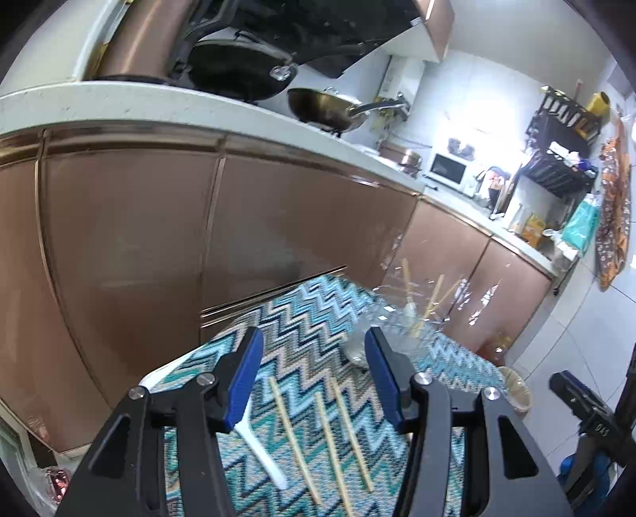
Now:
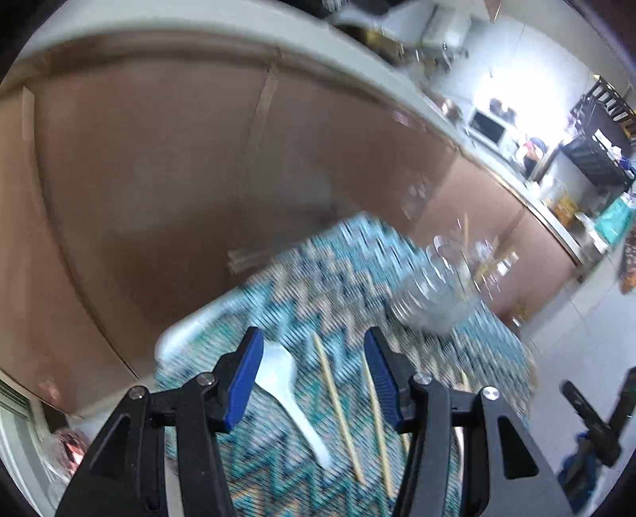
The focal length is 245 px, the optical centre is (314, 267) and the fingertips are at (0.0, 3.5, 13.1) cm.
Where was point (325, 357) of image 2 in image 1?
[279, 396]
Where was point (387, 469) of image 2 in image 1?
[345, 493]
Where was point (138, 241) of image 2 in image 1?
[119, 298]
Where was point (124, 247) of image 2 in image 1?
[107, 302]
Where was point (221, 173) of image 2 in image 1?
[187, 244]
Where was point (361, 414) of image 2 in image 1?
[315, 444]
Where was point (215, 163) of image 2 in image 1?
[180, 236]
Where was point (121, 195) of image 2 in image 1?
[104, 260]
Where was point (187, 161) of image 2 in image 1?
[154, 233]
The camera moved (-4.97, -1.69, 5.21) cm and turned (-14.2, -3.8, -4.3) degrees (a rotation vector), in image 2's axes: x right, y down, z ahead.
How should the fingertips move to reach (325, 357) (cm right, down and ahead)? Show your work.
In image 1: (279, 396)
Lens distortion: too large to triangulate
Estimated depth ≈ 28.8 cm
Right of the camera ≈ 1.4 cm
Down from the camera ≈ 11.1 cm
From the fingertips = (right, down, depth) - fingertips = (1.4, 11.1, 28.8) - (0.0, 3.5, 13.1) = (1.4, 7.6, 15.7) cm
Between the fingers? no
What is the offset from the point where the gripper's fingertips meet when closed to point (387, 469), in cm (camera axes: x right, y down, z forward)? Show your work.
In image 1: (345, 493)
Lens distortion: too large to triangulate
Estimated depth ≈ 19.7 cm
Right of the camera ≈ 8.4 cm
Down from the camera ≈ 23.0 cm
From the fingertips = (right, down, depth) - fingertips = (8.4, 23.0, 19.7) - (0.0, 3.5, 13.1) = (8.4, 19.5, 6.6) cm
Between the fingers? no
